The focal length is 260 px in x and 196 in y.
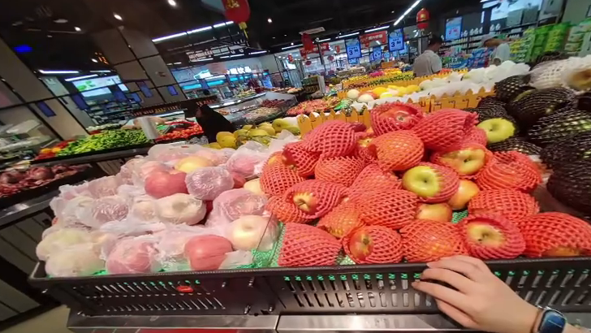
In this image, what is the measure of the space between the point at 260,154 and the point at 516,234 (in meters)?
0.56

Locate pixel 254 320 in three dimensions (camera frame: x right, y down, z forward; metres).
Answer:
(-0.070, 0.351, 0.404)

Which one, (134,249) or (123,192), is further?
(123,192)

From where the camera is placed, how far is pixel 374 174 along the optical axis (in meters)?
0.40

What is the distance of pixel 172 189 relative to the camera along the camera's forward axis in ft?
1.71

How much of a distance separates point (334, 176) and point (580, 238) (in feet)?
1.05

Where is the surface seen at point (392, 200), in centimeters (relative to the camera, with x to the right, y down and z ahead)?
(13.1, 6.2, 32.6)

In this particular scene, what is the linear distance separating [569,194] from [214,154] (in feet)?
2.36

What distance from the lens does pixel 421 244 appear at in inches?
11.35

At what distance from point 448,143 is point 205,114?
312.4cm

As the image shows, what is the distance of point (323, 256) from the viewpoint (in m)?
0.34

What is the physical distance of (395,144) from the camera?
14.37 inches

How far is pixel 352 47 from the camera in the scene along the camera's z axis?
113.98 inches

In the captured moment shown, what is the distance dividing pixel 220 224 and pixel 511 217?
0.46m

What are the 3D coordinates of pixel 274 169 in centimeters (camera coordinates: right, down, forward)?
(-3.6, 1.1, 49.6)

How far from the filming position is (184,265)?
41.8cm

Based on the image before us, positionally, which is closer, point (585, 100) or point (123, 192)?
point (585, 100)

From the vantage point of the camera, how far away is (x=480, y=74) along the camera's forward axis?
264.3 centimetres

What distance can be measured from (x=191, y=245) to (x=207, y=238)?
0.084 feet

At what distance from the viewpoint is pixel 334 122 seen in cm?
43.1
